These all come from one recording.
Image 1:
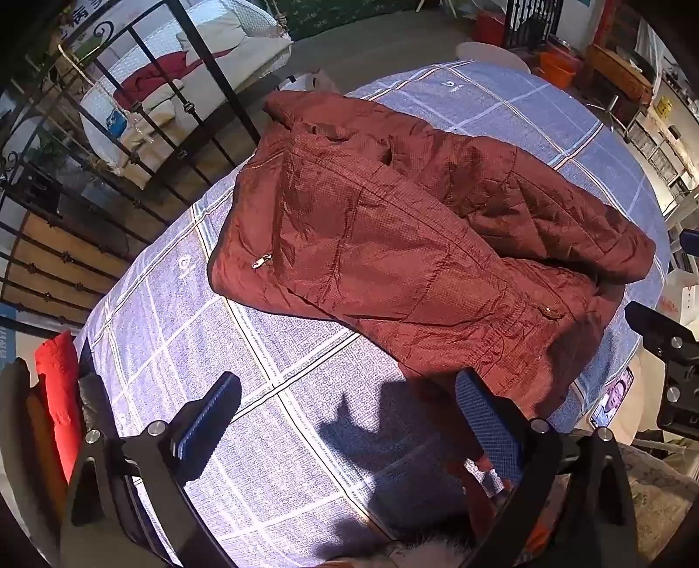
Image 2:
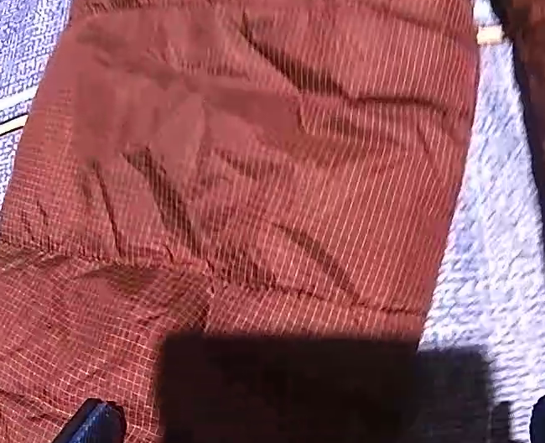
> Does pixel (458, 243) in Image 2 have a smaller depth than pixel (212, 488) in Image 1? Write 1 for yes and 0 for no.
1
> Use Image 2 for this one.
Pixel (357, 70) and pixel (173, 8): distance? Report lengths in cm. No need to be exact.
6 cm
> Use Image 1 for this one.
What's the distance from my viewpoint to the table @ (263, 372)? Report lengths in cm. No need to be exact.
31 cm
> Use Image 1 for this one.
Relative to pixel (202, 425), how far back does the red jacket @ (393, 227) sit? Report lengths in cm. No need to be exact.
13 cm
